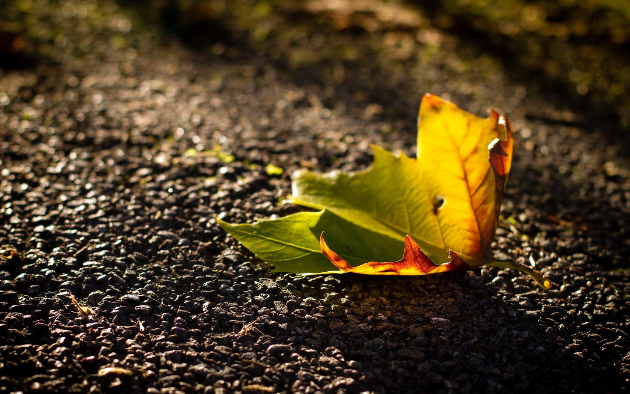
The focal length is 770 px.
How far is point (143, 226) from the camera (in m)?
0.370
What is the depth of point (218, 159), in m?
0.436
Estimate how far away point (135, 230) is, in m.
0.367
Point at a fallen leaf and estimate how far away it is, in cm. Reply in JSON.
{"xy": [401, 205], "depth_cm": 34.7}
